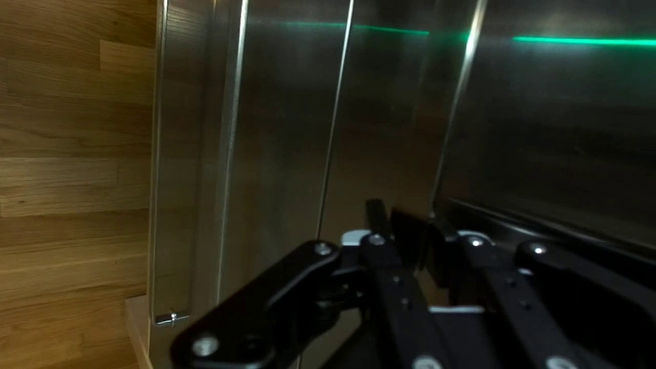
- more distant: point <541, 327> or point <580, 274>: Point <580, 274>
- more distant: point <10, 288> or point <461, 312>: Point <10, 288>
- more distant: point <486, 274> or point <331, 308>: Point <331, 308>
- point <312, 248> z-depth: 0.120 m
- Euclidean point <486, 274>–point <331, 308>: 0.049 m
